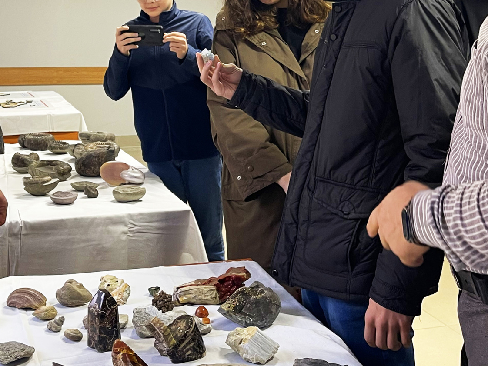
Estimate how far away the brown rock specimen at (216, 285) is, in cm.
162.2
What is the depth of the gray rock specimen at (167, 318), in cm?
146.2
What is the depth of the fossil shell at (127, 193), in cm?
246.7
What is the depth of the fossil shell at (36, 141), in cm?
337.7
